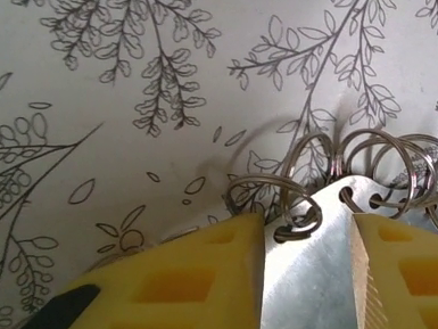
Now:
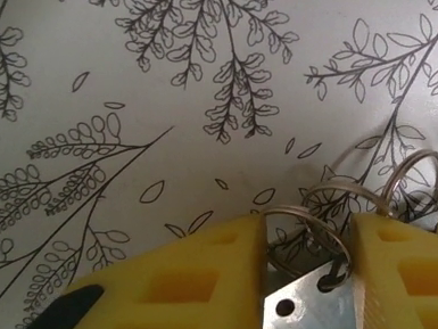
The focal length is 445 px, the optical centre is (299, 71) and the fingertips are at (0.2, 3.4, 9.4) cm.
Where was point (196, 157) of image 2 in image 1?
[126, 152]
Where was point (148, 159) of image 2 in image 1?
[77, 158]
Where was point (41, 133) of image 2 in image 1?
out of view
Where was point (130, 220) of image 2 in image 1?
[58, 224]
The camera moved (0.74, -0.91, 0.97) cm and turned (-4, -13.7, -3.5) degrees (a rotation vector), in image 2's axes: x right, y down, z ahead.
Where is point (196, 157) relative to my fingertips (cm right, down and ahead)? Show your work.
In image 1: (126, 152)
Lens distortion: small
With the camera's turn undone = (126, 152) rotated by (4, 13.7, 3.5) degrees = (238, 109)
Parallax in y = 109 - 157 = -48 px
Pixels from centre = 109 - 71 = 38 px
Depth = (focal length * move down - pixels from centre * move ahead) / parallax = (445 * (-0.91) - 38 * 0.97) / (-48) = (-404.95 - 36.86) / (-48) = -441.81 / (-48) = 9.2 cm
Right of the camera = (x - centre x) * depth / focal length = (196 - 299) * 9.2 / 445 = -2.1 cm
Down from the camera = (y - centre y) * depth / focal length = (157 - 71) * 9.2 / 445 = 1.8 cm
From the fingertips = (right, down, depth) - fingertips = (-2.1, 1.8, 9.2) - (0.2, 3.4, 9.4) = (-2.3, -1.6, -0.2) cm
Between the fingers? maybe
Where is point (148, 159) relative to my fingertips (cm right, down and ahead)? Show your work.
In image 1: (77, 158)
Lens distortion: small
With the camera's turn undone = (77, 158) rotated by (4, 13.7, 3.5) degrees = (196, 111)
Parallax in x = 196 - 148 = 48 px
Pixels from centre = 196 - 299 = -103 px
Depth = (focal length * move right - pixels from centre * move ahead) / parallax = (445 * 0.74 - (-103) * 0.97) / 48 = (329.3 - (-99.91)) / 48 = 429.21 / 48 = 8.9 cm
Right of the camera = (x - centre x) * depth / focal length = (148 - 299) * 8.9 / 445 = -3.0 cm
Down from the camera = (y - centre y) * depth / focal length = (159 - 71) * 8.9 / 445 = 1.8 cm
From the fingertips = (right, down, depth) - fingertips = (-3.0, 1.8, 8.9) - (0.2, 3.4, 9.4) = (-3.2, -1.6, -0.5) cm
Between the fingers? maybe
